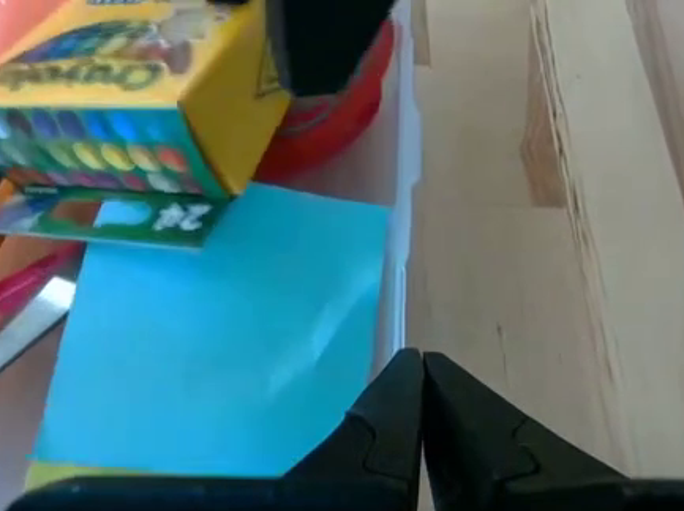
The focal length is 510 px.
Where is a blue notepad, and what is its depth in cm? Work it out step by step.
Location: (215, 360)
Endpoints: (71, 313), (371, 349)
Size in the image = √((371 − 71)² + (349 − 313)²) = 302 px
True size ≈ 7.4 cm
Distance from the camera = focal length × true size / size in the image = 510 × 7.4 / 302 = 12.5 cm
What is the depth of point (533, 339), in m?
0.160
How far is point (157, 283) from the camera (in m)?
0.128
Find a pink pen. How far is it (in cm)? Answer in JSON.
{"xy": [8, 294], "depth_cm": 13.3}
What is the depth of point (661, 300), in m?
0.168
